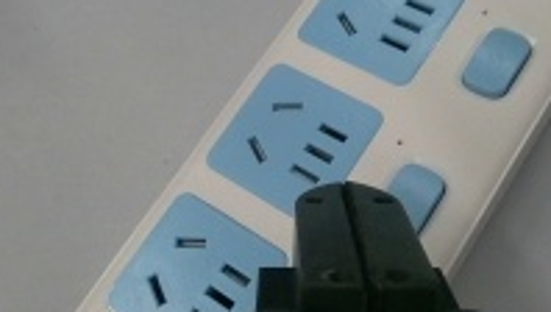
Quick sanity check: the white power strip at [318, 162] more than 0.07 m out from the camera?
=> yes
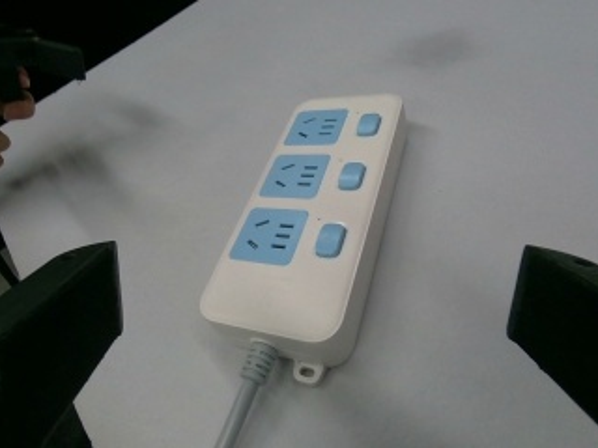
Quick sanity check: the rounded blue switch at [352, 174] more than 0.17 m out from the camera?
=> yes
